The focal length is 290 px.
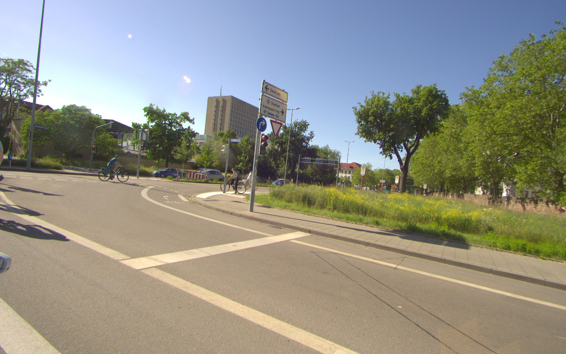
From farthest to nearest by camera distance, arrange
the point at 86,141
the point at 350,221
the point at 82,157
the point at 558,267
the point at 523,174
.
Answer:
the point at 82,157
the point at 86,141
the point at 523,174
the point at 350,221
the point at 558,267

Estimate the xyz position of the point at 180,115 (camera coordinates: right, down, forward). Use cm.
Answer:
(-1986, -1280, 5580)

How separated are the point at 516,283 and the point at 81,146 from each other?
183 ft

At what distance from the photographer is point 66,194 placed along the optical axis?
1139 centimetres

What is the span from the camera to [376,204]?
1496cm

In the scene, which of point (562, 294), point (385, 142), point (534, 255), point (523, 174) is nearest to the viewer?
point (562, 294)

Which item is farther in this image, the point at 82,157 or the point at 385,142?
the point at 82,157

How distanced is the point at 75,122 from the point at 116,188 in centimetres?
3041

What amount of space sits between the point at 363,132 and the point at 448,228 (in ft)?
53.4

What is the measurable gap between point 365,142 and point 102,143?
34.7 meters

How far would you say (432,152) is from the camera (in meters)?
46.2

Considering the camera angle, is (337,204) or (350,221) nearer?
(350,221)

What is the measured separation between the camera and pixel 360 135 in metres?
25.9

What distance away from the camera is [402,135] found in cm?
2472

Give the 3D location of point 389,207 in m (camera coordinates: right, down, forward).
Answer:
(4.93, 1.01, 13.62)

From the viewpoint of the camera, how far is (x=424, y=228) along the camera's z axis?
1124 cm

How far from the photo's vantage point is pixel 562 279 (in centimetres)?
678

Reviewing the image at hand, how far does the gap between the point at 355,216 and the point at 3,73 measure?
65.7m

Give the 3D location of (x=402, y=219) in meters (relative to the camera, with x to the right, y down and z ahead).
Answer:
(5.09, 1.45, 12.56)

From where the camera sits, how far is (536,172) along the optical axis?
92.7ft

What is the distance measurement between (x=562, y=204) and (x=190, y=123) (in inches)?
2120

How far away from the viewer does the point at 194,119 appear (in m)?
55.3

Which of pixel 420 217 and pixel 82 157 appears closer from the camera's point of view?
pixel 420 217
